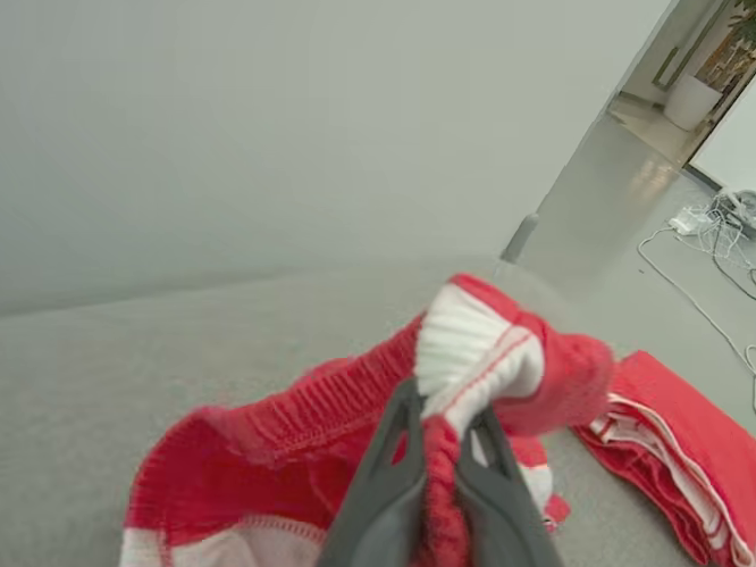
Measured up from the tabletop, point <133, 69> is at 4.7 centimeters.
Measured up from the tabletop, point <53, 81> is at 2.8 centimeters.
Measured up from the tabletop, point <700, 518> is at 1.6 centimeters.
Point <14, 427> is 0.0 centimeters above the tabletop.
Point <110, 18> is 8.5 centimeters above the tabletop.
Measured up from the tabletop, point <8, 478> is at 0.0 centimeters.
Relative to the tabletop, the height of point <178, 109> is 1.7 centimeters.
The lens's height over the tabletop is 21.8 centimeters.
